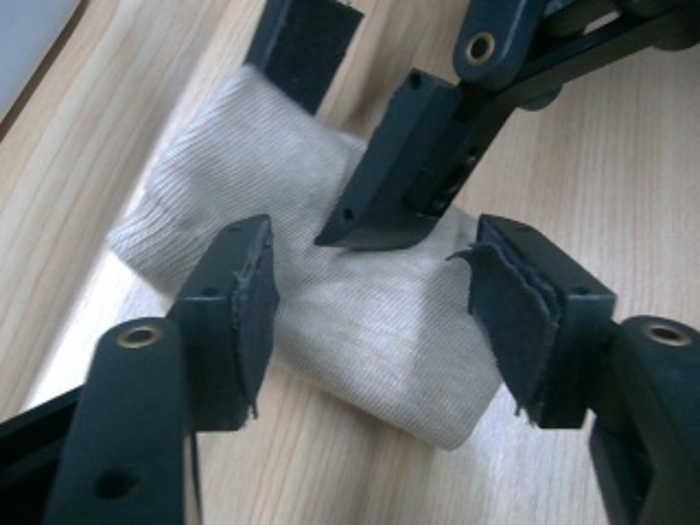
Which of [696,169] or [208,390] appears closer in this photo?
[208,390]

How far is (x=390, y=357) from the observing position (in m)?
0.10

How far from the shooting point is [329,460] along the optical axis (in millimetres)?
112

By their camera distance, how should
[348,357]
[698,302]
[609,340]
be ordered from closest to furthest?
[609,340], [348,357], [698,302]

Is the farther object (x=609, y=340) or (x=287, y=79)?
(x=287, y=79)

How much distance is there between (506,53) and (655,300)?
8.6 centimetres

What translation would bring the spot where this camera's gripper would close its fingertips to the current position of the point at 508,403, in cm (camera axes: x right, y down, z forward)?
(3.2, 2.8, 0.5)

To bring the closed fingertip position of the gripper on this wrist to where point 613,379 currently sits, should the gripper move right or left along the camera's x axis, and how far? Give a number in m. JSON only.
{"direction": "right", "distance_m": 0.031}

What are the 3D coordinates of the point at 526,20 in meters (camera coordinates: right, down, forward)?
(0.032, -0.044, 0.086)

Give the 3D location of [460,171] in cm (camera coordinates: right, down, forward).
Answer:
(2.4, -1.9, 10.2)

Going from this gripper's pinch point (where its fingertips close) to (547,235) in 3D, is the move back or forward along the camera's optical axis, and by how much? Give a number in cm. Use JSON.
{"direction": "forward", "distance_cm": 2.3}

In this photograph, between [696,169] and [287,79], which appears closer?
[287,79]

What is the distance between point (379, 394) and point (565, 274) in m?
0.05

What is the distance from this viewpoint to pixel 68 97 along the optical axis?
0.484 feet

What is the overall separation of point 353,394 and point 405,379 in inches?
0.47

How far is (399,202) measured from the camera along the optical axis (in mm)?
104

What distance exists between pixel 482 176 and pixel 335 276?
0.205 ft

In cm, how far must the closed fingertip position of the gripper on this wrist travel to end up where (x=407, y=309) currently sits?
0.9

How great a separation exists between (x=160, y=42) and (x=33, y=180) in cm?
6.2

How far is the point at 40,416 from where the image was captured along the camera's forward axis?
0.200ft

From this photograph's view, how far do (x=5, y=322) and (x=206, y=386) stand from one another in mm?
82

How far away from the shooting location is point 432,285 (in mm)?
104

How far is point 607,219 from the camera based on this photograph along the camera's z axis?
0.14 meters

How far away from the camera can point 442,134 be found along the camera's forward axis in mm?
99

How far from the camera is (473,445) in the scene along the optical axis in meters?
0.12

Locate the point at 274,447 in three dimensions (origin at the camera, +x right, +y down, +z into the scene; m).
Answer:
(-0.018, 0.044, 0.112)

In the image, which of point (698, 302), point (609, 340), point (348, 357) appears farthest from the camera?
point (698, 302)
